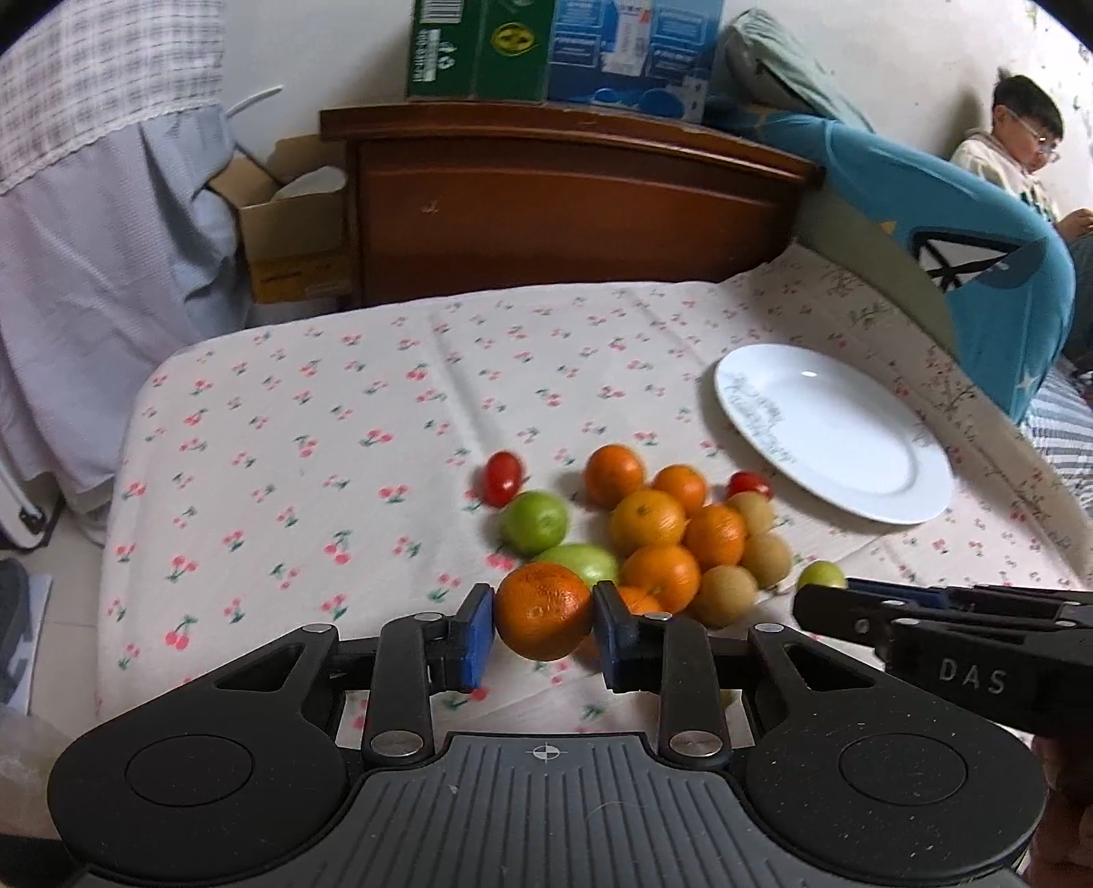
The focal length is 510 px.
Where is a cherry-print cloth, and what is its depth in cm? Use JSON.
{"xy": [298, 479], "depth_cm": 24.8}
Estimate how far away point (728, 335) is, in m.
0.424
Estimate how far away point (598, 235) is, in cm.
44.8
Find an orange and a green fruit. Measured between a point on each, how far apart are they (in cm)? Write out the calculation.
Orange: pixel (540, 605), depth ≈ 13.8 cm
Green fruit: pixel (537, 519), depth ≈ 21.7 cm
Difference in the image plane ≈ 1.7 cm
Depth difference = 21.7 - 13.8 = 7.9 cm
Total distance = √(difference in the image plane² + depth difference²) = √(1.7² + 7.9²) = 8.1 cm
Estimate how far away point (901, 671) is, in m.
0.107
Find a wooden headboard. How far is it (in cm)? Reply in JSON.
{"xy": [464, 195], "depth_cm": 39.2}
